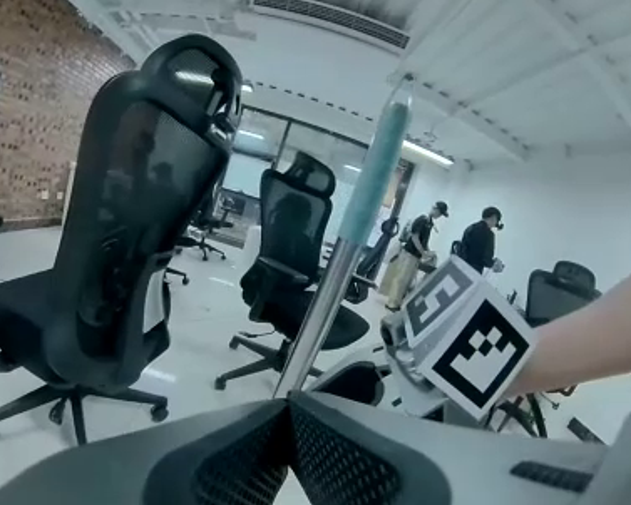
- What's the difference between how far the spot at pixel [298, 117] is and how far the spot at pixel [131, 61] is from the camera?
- 1.75 metres
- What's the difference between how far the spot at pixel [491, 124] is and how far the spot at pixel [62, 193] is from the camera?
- 0.78 metres
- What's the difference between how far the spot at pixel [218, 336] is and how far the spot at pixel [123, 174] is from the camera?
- 1.12 metres
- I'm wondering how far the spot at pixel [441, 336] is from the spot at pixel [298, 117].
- 4.86 metres
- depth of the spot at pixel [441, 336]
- 0.14 metres
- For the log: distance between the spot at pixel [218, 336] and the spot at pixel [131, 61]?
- 3.94 metres
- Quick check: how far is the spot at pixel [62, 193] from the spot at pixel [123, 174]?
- 3.33 metres
